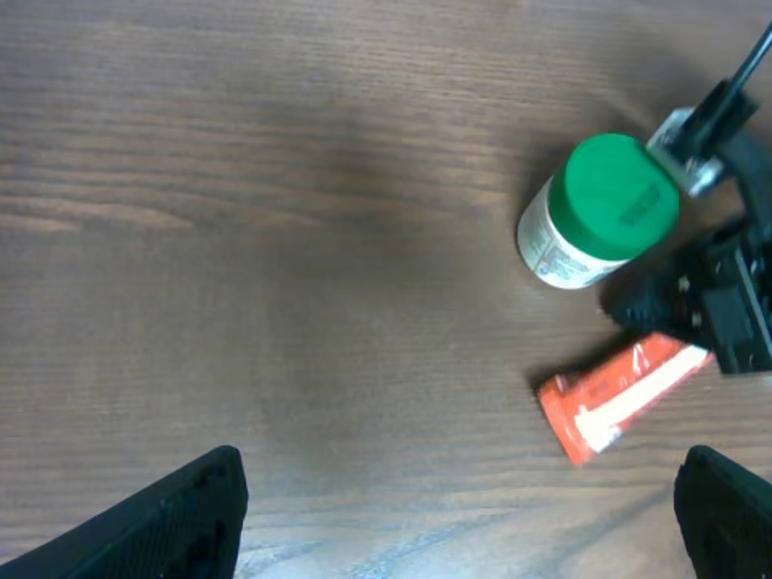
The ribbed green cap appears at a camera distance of 0.269 meters.
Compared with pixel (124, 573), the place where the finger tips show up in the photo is higher.
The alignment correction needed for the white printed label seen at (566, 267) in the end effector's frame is 0.064 meters to the right and 0.050 meters down.
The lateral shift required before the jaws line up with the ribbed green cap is 0.080 meters to the right.
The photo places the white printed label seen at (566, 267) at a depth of 0.305 meters.
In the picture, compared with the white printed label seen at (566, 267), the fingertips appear lower.
